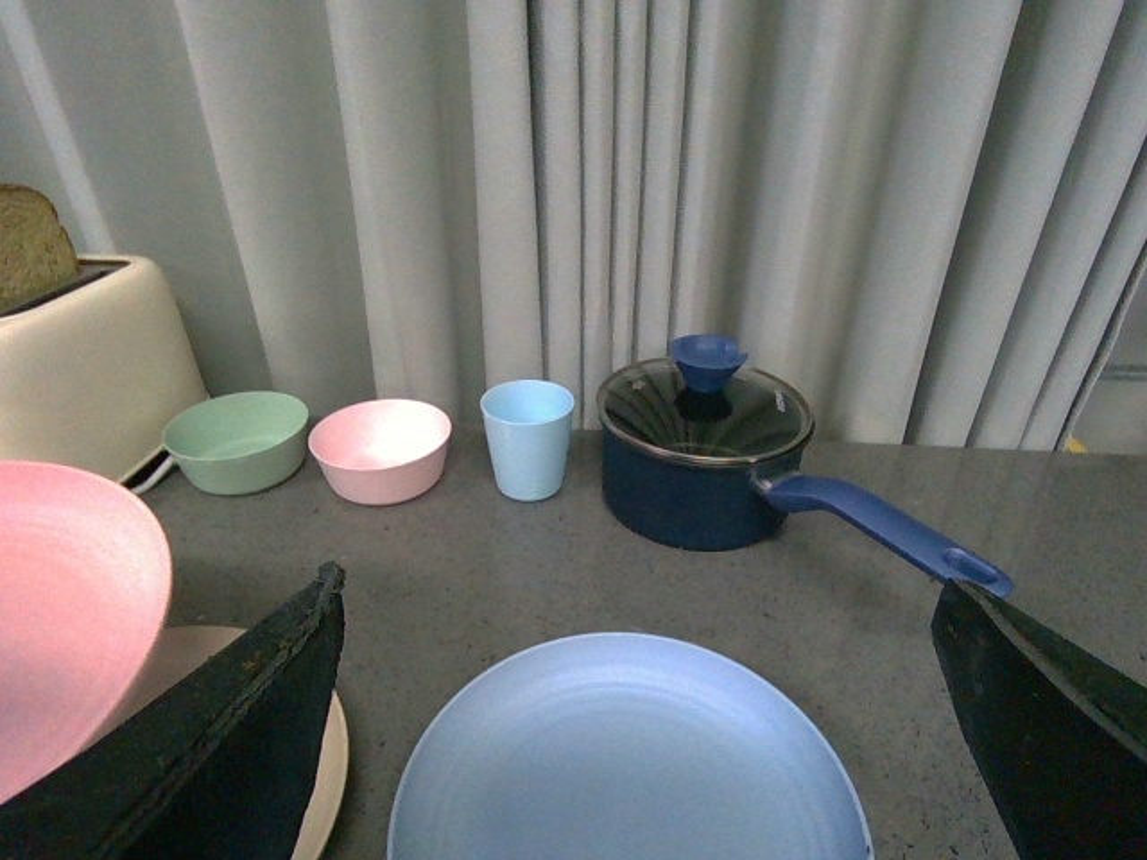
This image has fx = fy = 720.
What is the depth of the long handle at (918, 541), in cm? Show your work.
Physical size ≈ 15.7 cm
Endpoints: (776, 479), (1012, 583)
Size in the image = √((1012 − 776)² + (583 − 479)²) = 258 px
Distance from the camera = focal length × physical size / size in the image = 720 × 15.7 / 258 = 43.8 cm
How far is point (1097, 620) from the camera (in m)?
0.482
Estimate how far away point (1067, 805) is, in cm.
7.6
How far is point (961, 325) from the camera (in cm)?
62.4
